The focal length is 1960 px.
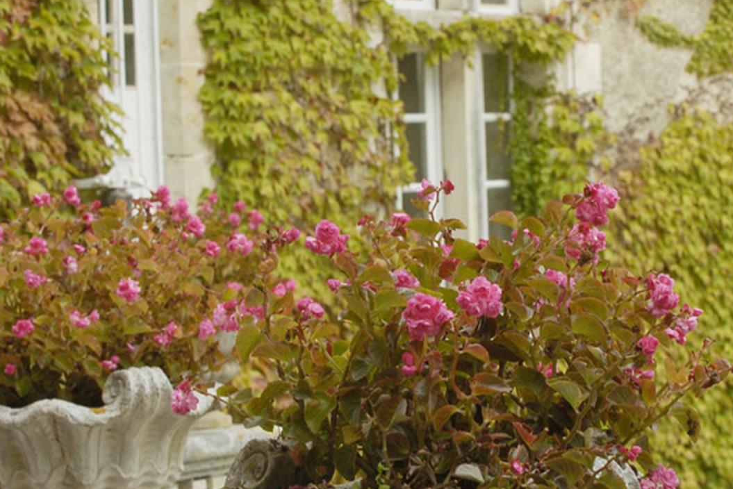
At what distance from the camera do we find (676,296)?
9.88 ft

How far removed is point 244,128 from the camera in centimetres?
901

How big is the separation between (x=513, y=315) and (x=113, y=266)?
91.1 inches

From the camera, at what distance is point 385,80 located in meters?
10.1

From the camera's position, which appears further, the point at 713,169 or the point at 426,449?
the point at 713,169

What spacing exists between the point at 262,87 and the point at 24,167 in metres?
1.67

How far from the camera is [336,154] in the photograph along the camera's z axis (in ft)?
31.9

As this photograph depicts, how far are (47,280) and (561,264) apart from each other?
229 cm

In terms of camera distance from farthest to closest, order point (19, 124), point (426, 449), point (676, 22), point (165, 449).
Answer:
point (676, 22) > point (19, 124) > point (165, 449) > point (426, 449)

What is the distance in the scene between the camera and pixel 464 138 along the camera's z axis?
424 inches

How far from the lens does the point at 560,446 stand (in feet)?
9.99

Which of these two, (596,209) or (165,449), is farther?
(165,449)

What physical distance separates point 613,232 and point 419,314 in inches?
344

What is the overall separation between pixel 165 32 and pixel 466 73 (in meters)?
2.41

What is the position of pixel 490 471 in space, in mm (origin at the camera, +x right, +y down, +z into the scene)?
(191, 349, 3009)

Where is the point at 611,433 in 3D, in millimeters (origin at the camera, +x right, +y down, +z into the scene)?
(403, 312, 3236)

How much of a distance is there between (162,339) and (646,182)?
22.6ft

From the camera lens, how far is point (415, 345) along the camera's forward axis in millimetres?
2994

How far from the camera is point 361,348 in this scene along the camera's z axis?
3.09 m

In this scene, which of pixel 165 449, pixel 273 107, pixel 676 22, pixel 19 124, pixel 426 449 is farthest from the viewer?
pixel 676 22

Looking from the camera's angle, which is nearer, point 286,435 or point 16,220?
point 286,435

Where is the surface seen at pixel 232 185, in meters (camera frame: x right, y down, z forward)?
(-0.61, -0.27, 8.94)

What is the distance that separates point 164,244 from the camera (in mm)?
5613
